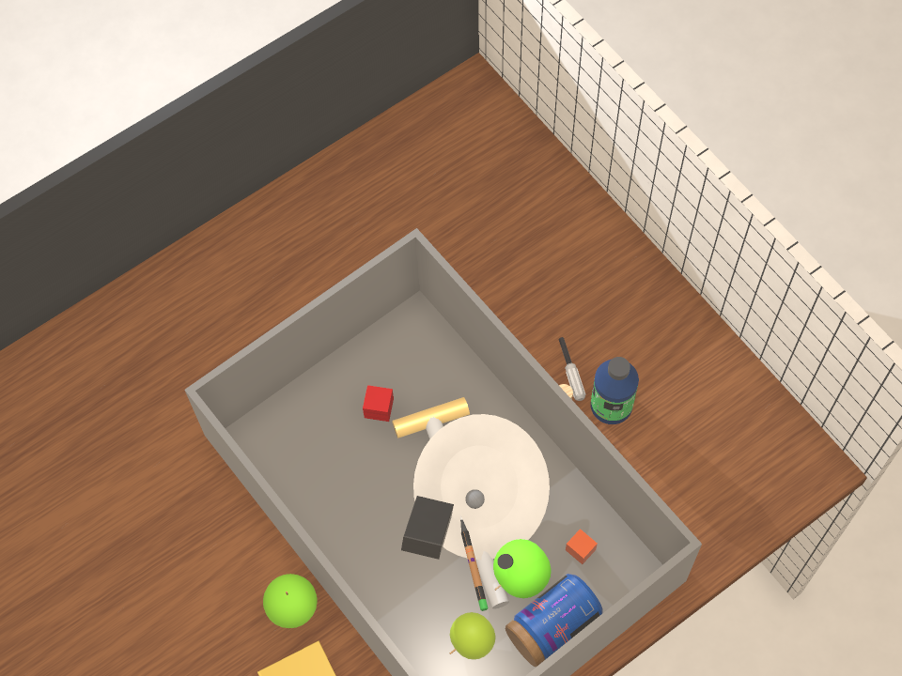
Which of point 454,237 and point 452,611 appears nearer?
point 452,611

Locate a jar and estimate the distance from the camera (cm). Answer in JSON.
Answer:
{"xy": [553, 619], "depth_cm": 203.6}

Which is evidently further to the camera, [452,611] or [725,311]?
[725,311]

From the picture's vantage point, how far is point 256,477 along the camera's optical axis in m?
2.030

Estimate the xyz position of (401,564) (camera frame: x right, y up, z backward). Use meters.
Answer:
(-0.069, -0.318, -2.149)

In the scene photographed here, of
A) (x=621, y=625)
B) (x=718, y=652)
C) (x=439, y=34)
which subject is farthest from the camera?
(x=718, y=652)

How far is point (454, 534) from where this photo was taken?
83.44 inches

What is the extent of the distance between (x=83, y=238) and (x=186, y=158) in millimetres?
188

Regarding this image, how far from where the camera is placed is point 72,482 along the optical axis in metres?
2.213

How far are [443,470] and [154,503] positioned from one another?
423 millimetres

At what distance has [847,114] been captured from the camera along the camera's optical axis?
3.181m

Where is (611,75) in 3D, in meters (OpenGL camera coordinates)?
(0.224, 0.368, -2.151)

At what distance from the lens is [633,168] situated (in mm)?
2266

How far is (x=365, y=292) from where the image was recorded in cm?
220.8

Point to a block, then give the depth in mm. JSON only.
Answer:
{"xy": [427, 527], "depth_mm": 2036}

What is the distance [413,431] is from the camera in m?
2.217

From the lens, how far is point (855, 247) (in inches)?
119.99

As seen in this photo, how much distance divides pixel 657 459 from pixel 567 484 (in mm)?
137

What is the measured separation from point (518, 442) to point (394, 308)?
0.307m
